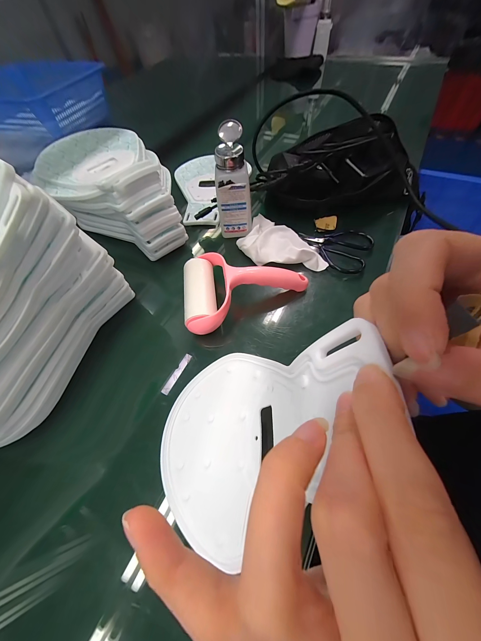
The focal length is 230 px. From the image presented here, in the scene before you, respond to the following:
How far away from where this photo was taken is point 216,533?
0.19 metres

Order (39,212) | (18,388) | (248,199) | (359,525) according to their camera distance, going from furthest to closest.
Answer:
(248,199)
(18,388)
(39,212)
(359,525)

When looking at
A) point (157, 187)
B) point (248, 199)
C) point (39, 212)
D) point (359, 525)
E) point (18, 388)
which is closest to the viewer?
point (359, 525)

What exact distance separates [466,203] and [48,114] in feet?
3.58

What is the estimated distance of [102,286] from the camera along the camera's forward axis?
28.2cm

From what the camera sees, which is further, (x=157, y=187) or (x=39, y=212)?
(x=157, y=187)

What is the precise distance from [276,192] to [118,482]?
1.34 meters

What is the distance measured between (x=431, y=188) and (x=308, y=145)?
398 mm

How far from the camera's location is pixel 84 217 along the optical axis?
397 millimetres

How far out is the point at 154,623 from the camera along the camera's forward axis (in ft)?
2.53

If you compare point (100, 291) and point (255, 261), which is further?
point (255, 261)

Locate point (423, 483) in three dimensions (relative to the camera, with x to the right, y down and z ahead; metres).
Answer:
(0.045, 0.040, 0.055)

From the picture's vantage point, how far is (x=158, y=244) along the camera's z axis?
0.36 meters

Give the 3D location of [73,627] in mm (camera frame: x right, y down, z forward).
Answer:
(-495, 908, 666)

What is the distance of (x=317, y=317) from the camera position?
313 millimetres

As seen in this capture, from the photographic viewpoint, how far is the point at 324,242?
379 mm

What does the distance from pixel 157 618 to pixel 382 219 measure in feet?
4.60

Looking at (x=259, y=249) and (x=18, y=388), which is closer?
(x=18, y=388)

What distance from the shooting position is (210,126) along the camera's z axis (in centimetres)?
118.9

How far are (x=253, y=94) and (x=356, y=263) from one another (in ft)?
3.52

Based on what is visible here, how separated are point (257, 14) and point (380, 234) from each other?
112.3 cm

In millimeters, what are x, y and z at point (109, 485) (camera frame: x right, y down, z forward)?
(-592, 747, 1020)

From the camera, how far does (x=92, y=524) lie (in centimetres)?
90.5
